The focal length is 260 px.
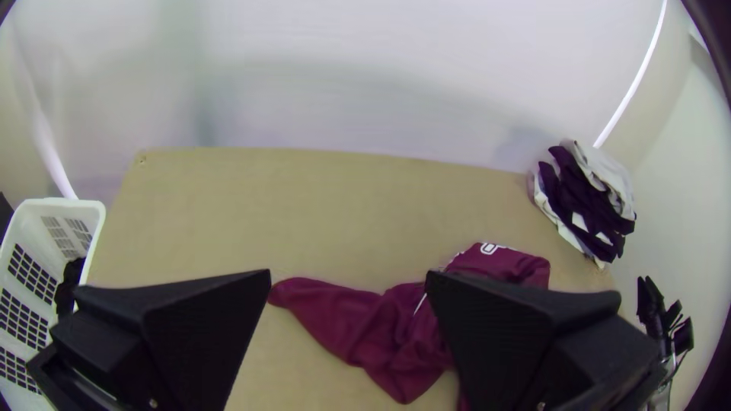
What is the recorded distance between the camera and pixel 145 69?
0.345 m

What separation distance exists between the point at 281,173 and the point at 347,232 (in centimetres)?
15.9

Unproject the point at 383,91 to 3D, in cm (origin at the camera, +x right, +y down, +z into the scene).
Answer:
(7.6, -25.1, 51.2)

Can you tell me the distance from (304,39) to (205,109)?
25.1cm

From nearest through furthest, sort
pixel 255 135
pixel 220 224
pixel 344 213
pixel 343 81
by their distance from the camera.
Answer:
pixel 220 224
pixel 344 213
pixel 343 81
pixel 255 135

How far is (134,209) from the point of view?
0.333 m

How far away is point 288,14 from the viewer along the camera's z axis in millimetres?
356

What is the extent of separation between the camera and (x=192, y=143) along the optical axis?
0.517 metres

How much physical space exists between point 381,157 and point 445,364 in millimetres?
395

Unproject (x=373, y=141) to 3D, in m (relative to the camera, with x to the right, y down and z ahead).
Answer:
(0.062, -0.162, 0.604)

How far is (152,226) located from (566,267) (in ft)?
2.704

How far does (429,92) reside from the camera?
20.60 inches

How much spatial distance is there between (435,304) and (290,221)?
0.313 m

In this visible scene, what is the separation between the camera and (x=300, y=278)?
0.313 meters

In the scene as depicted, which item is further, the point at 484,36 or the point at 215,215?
the point at 484,36

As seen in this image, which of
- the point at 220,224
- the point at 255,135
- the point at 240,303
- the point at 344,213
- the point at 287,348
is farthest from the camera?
the point at 255,135

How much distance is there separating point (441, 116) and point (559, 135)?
1.685 ft

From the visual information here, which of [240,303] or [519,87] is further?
[519,87]

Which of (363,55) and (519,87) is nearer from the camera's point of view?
(363,55)

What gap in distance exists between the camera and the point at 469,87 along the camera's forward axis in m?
0.520

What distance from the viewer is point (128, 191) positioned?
0.350 m

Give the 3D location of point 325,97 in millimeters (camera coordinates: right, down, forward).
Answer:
(-45, -232, 506)

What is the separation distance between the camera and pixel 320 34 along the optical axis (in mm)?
400
